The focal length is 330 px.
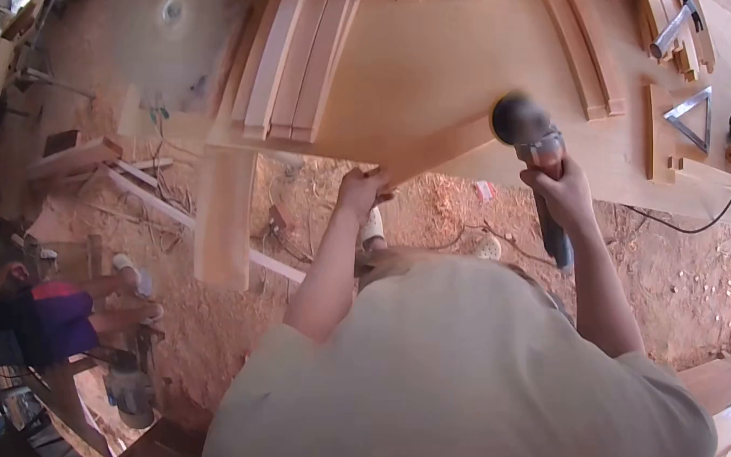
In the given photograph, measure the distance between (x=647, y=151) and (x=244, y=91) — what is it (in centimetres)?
87.3

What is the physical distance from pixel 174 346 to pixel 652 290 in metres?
2.497

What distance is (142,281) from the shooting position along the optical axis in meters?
1.555

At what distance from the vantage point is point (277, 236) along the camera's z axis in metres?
1.472

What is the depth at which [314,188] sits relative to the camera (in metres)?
1.444

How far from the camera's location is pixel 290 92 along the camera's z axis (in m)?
0.607

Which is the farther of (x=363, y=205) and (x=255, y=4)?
(x=255, y=4)

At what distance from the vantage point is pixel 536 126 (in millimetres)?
426

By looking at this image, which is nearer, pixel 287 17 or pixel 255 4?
pixel 287 17

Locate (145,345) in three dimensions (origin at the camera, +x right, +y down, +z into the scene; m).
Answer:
(-1.213, 0.675, 1.451)

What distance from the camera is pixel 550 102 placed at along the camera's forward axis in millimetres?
572

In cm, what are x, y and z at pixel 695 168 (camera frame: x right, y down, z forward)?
(74.2, -10.6, 45.5)

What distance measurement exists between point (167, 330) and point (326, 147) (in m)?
1.543

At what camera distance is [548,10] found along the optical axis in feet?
1.748

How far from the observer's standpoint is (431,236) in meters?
1.364

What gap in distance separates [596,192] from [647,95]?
263 millimetres

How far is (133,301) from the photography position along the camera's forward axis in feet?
5.026

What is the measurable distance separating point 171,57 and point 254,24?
0.738 feet

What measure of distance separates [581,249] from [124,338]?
2.061 metres

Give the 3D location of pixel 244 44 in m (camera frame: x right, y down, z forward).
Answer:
(-0.302, -0.432, 0.669)
